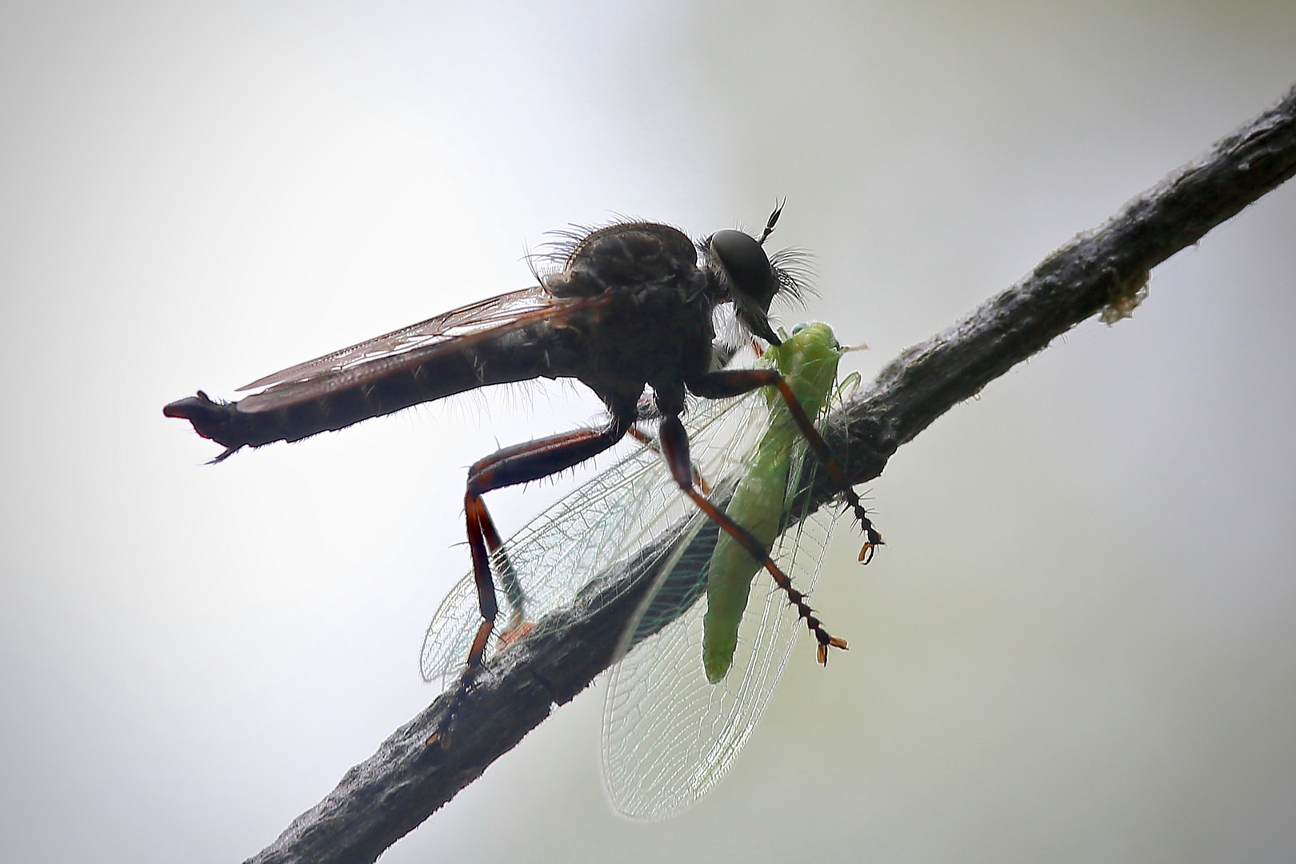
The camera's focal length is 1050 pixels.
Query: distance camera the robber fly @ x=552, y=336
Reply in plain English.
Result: It's 3.1 cm away.
